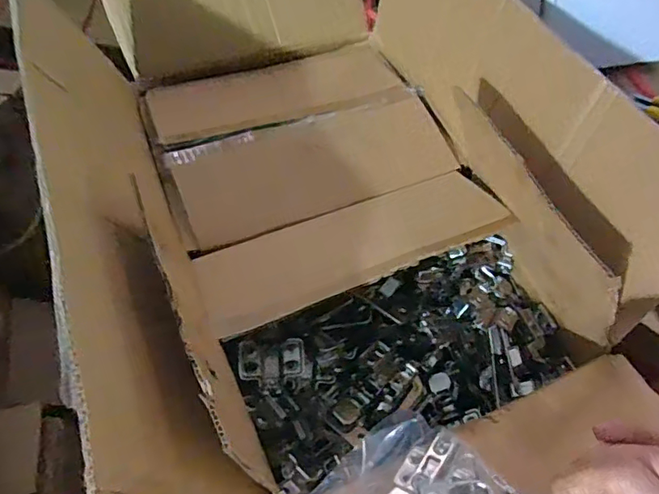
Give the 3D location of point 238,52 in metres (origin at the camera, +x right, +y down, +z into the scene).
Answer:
(-0.094, -0.211, 0.654)

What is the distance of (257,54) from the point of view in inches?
25.96

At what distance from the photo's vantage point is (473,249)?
0.530 metres

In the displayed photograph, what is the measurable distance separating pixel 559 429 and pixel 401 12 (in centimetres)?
49.9

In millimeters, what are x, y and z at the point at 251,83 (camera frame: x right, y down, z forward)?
(-80, -179, 654)

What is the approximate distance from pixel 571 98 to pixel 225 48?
1.297ft

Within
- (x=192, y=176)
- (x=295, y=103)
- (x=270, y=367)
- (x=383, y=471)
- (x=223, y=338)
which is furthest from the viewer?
(x=295, y=103)

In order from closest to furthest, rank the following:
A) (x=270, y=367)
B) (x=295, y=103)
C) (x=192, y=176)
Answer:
(x=270, y=367) < (x=192, y=176) < (x=295, y=103)

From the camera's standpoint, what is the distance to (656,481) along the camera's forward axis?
0.204 metres

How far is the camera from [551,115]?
43.0 cm

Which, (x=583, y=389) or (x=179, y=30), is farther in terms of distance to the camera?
(x=179, y=30)

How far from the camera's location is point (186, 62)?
0.643m

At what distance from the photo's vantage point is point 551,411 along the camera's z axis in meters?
0.339

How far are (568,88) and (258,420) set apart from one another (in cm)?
35.4

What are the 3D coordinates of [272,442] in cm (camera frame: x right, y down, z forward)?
(-4.2, 15.4, 41.7)

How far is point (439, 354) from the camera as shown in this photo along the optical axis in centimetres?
49.5

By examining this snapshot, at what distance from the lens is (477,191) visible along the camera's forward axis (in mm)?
496

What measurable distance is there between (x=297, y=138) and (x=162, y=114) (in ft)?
0.471

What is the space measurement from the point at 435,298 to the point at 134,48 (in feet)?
1.360

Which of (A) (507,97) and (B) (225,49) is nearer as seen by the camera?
(A) (507,97)

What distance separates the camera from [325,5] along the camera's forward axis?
0.666 metres

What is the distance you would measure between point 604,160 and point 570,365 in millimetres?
172

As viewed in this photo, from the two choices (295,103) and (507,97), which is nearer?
(507,97)
